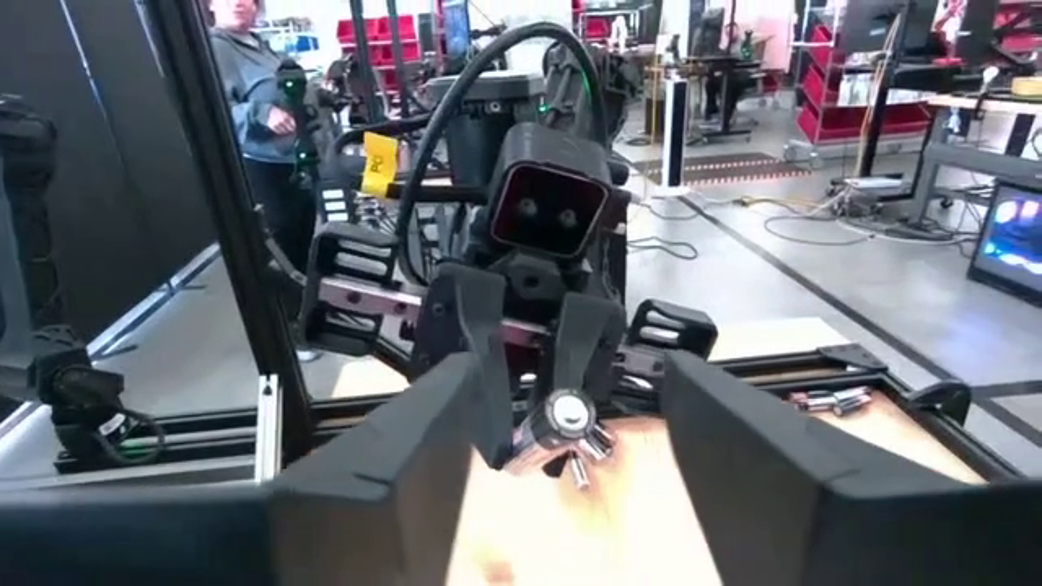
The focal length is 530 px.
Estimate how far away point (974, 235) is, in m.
3.312
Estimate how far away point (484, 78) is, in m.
0.268
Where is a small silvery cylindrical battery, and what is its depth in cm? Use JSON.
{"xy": [556, 425], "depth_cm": 13.5}
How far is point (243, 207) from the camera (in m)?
0.519
